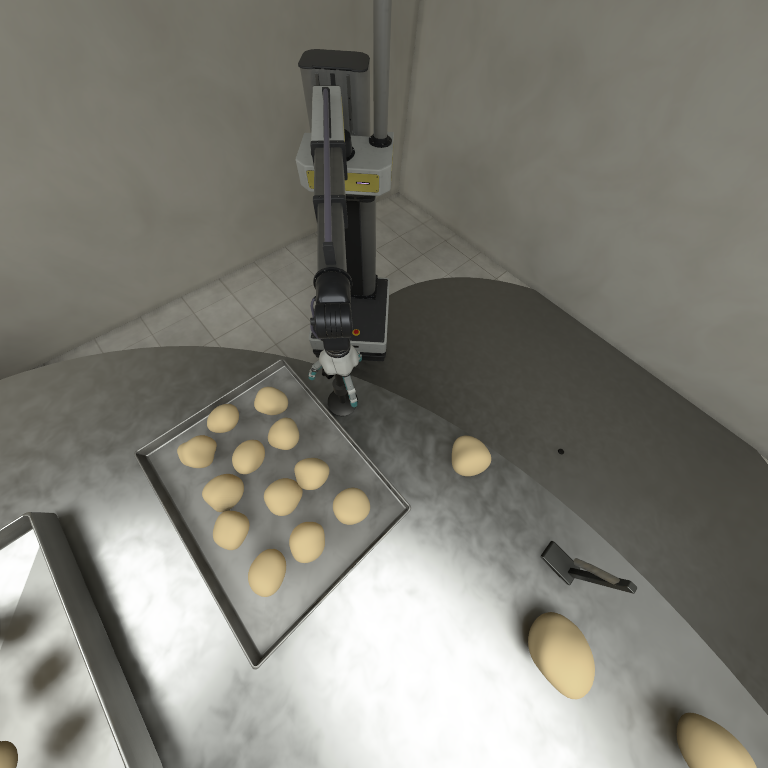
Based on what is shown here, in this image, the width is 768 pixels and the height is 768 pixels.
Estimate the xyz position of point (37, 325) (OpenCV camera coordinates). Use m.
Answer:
(-2.030, -0.343, 1.657)

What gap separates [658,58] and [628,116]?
0.652 feet

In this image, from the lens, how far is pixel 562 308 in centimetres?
232.0

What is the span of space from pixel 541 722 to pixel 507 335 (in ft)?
6.54

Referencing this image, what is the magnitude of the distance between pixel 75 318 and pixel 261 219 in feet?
4.42

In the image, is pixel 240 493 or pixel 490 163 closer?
pixel 240 493

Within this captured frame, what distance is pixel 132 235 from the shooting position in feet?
5.47

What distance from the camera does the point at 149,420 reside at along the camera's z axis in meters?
0.86

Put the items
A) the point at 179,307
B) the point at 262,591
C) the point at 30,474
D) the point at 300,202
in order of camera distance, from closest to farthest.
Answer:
1. the point at 262,591
2. the point at 30,474
3. the point at 179,307
4. the point at 300,202

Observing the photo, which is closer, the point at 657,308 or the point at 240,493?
the point at 240,493

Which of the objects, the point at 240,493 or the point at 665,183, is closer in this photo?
the point at 240,493

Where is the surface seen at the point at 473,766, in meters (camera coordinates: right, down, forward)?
(0.189, 0.807, 0.597)

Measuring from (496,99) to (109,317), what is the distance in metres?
2.92

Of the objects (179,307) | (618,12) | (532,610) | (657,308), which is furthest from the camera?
(179,307)

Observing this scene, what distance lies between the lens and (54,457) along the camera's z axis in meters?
0.80

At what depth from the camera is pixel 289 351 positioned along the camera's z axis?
1982 mm

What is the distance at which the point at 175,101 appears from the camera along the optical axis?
1412 mm

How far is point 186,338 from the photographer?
196.8cm

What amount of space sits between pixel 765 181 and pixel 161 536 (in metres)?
2.70

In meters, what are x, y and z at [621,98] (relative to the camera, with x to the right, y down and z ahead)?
(1.212, -1.457, 1.443)

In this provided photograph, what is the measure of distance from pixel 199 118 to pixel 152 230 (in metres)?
0.67

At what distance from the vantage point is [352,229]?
4.808ft

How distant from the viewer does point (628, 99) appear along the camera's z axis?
4.686 feet
